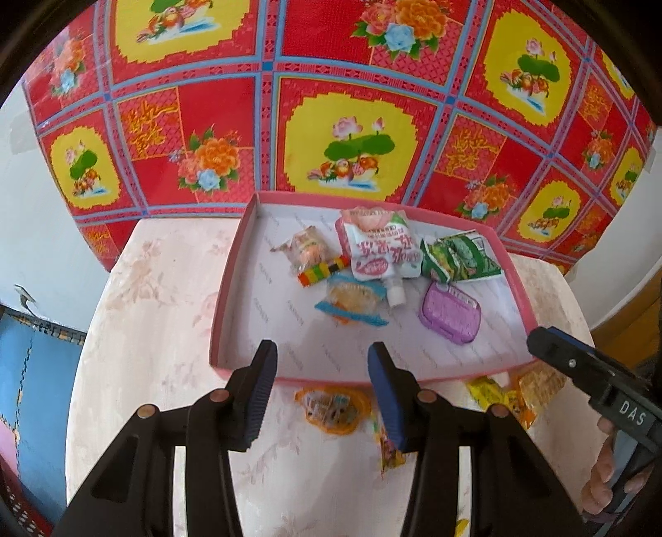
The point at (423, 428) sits 0.06 m from the camera.
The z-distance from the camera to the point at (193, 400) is 0.14 m.
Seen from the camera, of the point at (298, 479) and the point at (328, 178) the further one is the point at (328, 178).
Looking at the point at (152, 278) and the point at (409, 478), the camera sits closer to the point at (409, 478).
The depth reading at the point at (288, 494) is 0.12 m.
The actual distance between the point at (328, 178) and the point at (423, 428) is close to 0.21 m.
